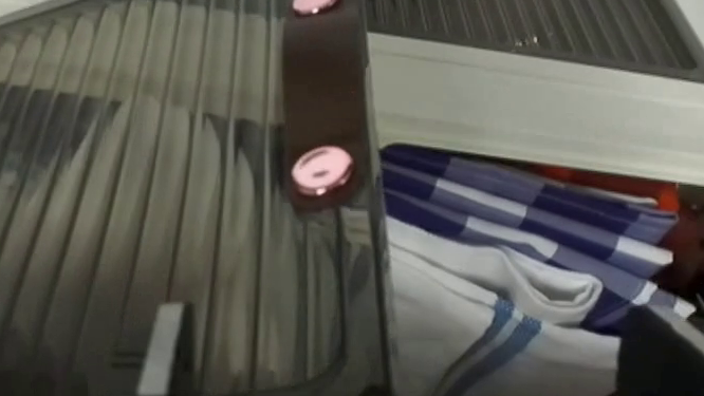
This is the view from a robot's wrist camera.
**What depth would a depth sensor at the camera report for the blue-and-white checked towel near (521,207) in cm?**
37.0cm, roughly.

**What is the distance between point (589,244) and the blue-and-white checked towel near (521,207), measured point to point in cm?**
I get 3.4cm.

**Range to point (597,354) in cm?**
About 39.7cm.

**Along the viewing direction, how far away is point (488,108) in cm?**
Close to 37.4cm.

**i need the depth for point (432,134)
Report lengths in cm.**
Looks like 35.6cm.

